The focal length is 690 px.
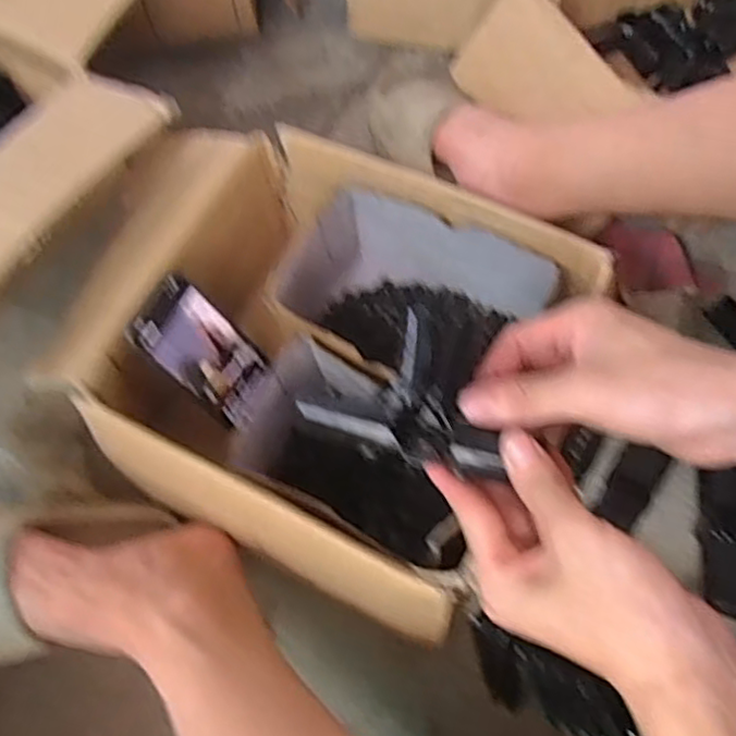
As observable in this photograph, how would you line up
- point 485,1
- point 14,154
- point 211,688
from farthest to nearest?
point 485,1, point 14,154, point 211,688

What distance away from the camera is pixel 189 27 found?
0.84 meters

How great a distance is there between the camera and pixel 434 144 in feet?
2.21

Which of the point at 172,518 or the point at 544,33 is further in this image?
the point at 544,33

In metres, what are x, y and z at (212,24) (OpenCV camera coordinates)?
(-0.191, -0.423, 0.851)

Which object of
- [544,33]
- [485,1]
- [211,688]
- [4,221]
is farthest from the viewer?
[485,1]

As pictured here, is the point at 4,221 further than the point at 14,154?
No

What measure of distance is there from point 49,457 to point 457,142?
45.7 cm

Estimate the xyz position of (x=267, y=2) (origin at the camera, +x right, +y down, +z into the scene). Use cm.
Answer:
(-12.5, -45.5, 86.0)

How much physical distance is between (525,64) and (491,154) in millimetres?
142

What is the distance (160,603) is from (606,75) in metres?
0.58

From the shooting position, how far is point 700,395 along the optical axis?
0.31 metres

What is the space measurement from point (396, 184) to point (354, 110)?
0.868 ft

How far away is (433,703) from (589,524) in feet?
0.93

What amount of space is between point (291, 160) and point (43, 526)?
0.37 metres

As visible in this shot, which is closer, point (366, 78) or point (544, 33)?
point (544, 33)

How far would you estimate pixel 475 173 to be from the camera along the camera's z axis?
631 millimetres

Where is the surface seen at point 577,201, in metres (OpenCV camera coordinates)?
(0.177, -0.140, 0.585)

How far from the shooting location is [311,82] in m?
0.83

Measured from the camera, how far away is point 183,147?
0.63 m

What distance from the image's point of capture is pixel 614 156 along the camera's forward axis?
55.6 cm

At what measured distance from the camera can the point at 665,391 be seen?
31.9 centimetres

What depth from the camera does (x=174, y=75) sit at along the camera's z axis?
0.84 meters
